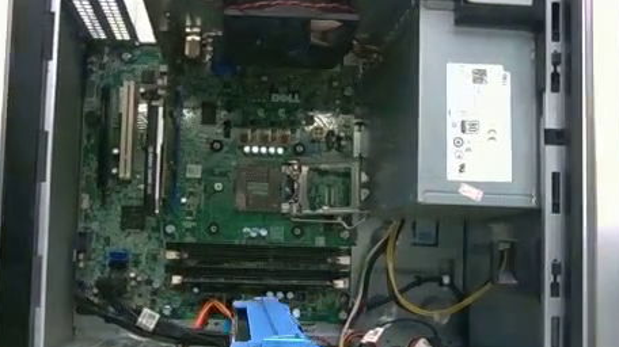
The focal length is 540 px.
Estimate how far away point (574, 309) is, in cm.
33.4
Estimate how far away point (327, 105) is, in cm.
49.1
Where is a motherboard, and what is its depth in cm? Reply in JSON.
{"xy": [220, 179], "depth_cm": 48.4}
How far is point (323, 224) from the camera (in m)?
0.486
